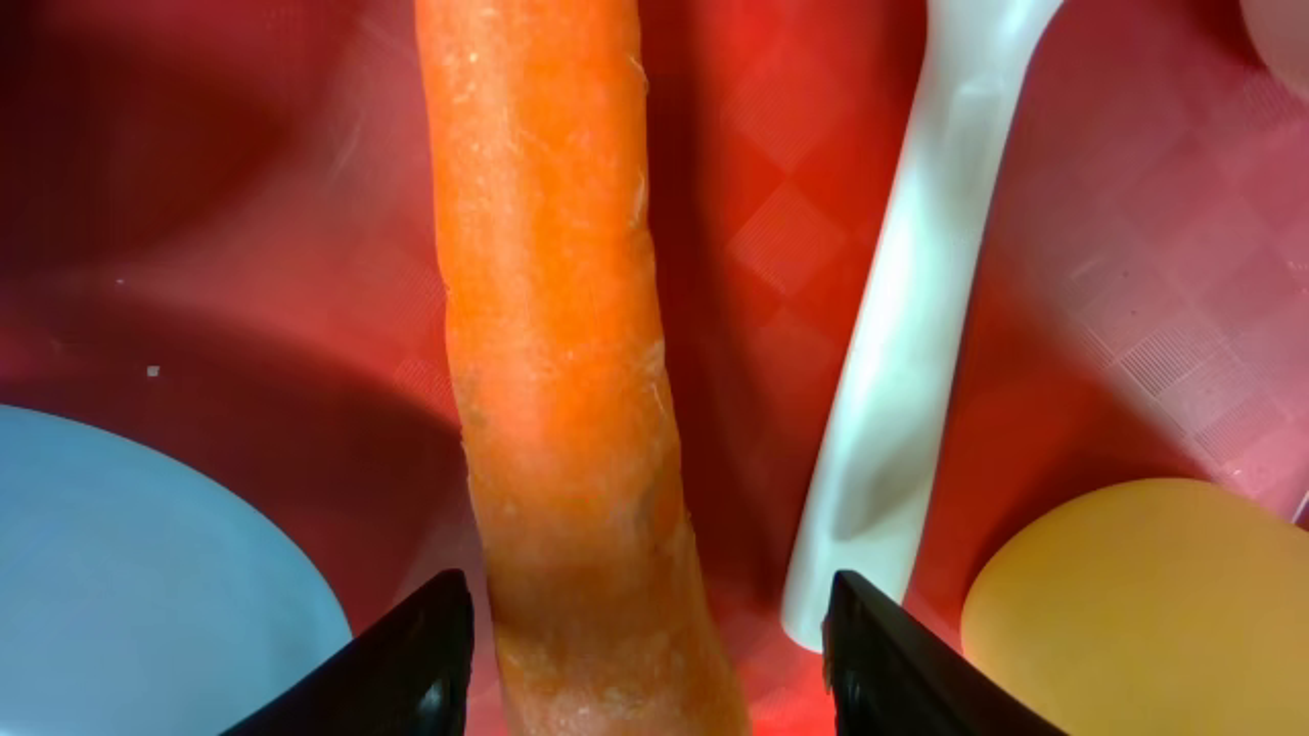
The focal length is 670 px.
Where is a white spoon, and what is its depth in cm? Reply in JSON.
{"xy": [921, 348], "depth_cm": 8.9}
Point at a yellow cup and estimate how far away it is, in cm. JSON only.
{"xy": [1146, 612], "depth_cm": 9.2}
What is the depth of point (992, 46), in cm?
7.4
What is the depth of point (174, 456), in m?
0.095
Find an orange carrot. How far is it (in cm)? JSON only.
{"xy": [563, 369], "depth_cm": 7.0}
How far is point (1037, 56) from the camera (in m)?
0.078
